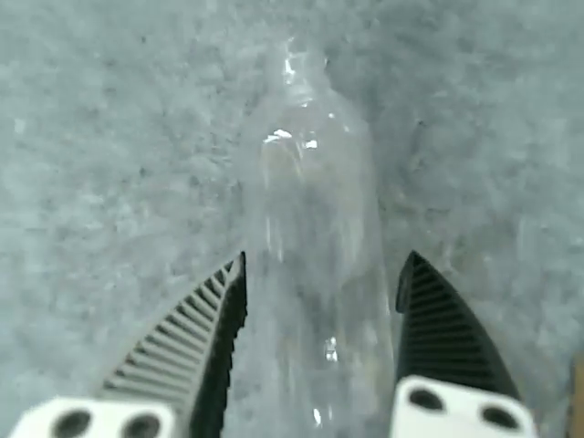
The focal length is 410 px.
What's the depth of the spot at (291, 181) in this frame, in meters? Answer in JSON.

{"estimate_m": 0.137}

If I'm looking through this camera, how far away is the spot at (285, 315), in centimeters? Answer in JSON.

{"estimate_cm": 13.7}

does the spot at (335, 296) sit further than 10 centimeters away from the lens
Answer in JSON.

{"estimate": true}

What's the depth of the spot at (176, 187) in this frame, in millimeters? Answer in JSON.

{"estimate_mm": 140}

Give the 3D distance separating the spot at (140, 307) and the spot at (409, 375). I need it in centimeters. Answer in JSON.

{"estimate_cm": 9.2}

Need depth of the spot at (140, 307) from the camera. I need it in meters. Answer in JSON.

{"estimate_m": 0.138}

